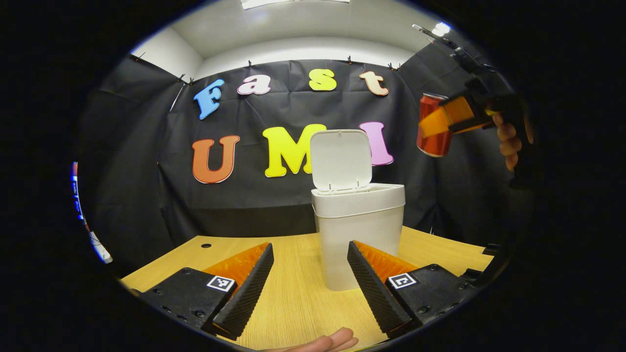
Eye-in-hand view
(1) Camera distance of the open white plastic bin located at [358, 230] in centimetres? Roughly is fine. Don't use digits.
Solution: twenty-seven centimetres
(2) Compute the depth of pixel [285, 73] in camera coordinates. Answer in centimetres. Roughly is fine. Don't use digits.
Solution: eighty-one centimetres
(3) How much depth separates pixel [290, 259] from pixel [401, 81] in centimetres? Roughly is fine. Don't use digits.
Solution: thirty-nine centimetres
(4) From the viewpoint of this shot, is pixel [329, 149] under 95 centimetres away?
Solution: yes
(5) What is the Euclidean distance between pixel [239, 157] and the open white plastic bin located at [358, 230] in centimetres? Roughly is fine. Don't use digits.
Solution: sixty-nine centimetres
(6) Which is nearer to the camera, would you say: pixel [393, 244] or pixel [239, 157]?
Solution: pixel [393, 244]
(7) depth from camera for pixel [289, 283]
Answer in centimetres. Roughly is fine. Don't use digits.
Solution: thirty-four centimetres
